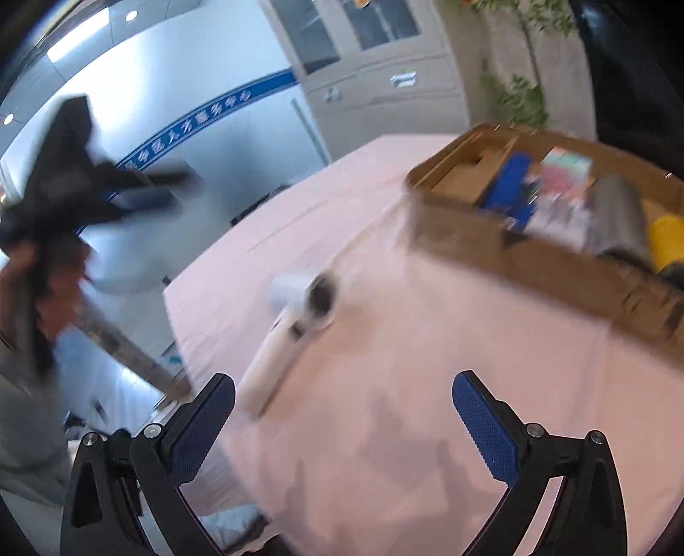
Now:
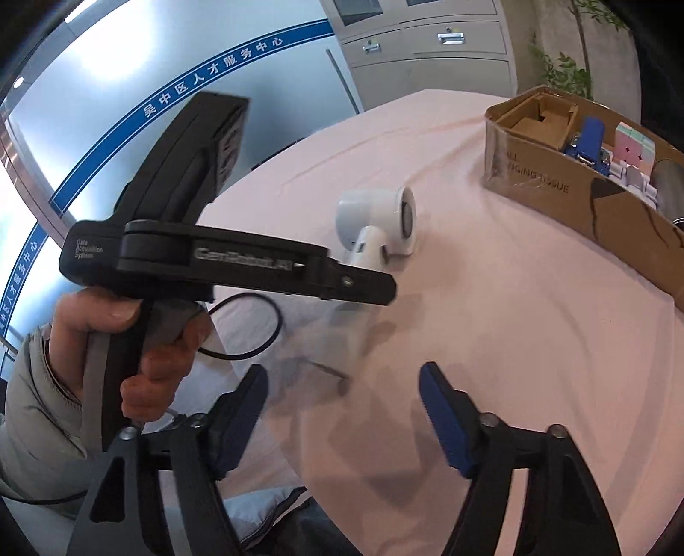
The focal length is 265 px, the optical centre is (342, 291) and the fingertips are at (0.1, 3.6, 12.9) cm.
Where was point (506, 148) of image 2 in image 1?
[423, 211]
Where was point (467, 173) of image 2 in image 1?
[400, 231]
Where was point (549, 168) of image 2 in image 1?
[460, 227]
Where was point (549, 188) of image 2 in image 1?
[464, 243]
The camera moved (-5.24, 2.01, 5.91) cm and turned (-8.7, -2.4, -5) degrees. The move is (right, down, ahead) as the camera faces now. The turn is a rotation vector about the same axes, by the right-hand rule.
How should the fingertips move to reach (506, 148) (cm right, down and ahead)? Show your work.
Same point in image 1: (423, 211)
Lens distortion: too large to triangulate
Depth ≈ 20.5 cm
Right of the camera ≈ 17.0 cm
Down from the camera ≈ -14.9 cm
Offset = (right, down, depth) − fingertips = (17.0, -14.9, 20.5) − (0.1, 3.6, 12.9) = (16.9, -18.5, 7.6) cm
Is that point where the fingertips would close? no
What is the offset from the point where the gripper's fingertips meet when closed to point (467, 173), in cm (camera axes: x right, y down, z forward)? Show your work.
Same point in image 1: (400, 231)
Lens distortion: too large to triangulate
Depth ≈ 26.5 cm
Right of the camera ≈ 14.8 cm
Down from the camera ≈ -14.1 cm
Offset = (right, down, depth) − fingertips = (14.8, -14.1, 26.5) − (0.1, 3.6, 12.9) = (14.7, -17.7, 13.6) cm
Is that point where the fingertips would close? no
